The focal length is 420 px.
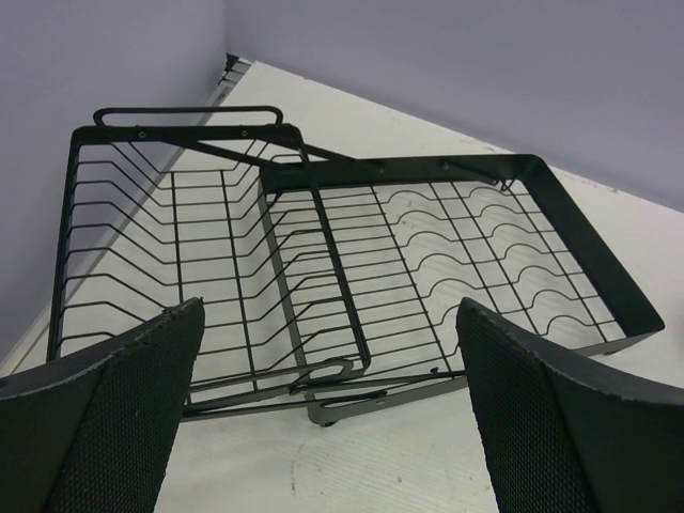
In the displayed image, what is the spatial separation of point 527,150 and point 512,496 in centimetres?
72.1

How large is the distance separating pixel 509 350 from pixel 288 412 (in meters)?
0.33

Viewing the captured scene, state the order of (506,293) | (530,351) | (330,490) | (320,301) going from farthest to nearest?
(506,293) > (320,301) > (330,490) > (530,351)

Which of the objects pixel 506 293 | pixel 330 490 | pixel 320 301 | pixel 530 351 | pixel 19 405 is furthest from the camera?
pixel 506 293

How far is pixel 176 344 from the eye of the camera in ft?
0.40

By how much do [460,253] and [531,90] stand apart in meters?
0.31

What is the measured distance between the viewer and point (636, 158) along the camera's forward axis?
0.69m

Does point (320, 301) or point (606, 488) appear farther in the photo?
point (320, 301)

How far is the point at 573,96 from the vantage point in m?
0.64

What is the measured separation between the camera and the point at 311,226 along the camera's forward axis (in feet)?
1.70

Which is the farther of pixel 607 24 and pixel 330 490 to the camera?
pixel 607 24

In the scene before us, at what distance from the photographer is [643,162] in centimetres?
68.9

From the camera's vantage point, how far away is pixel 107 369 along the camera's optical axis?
89 millimetres

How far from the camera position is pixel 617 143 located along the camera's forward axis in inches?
26.52

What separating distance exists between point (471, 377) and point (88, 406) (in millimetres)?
104

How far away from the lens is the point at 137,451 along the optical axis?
10.0cm

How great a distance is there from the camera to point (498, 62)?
62.4 centimetres

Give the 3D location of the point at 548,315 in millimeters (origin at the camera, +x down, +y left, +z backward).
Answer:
(69, -246, -511)

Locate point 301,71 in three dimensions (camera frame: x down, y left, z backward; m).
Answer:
(-0.323, 0.081, -0.710)

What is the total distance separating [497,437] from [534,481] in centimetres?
2.0

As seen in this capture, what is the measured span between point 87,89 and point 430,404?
1.550 ft

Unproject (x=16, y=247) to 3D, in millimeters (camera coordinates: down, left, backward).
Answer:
(-12, 310, -383)

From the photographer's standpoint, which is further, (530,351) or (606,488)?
(530,351)
